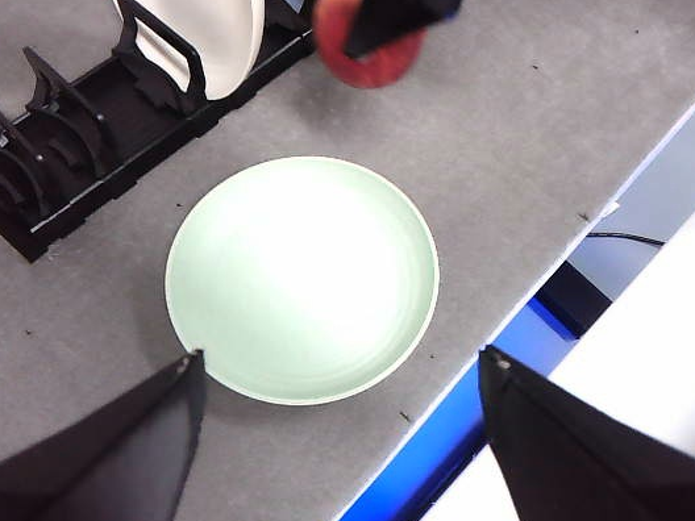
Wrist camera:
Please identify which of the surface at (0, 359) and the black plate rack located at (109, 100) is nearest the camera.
The surface at (0, 359).
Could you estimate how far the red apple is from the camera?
About 46.1 centimetres.
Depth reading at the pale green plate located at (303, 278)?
About 45.7 centimetres.
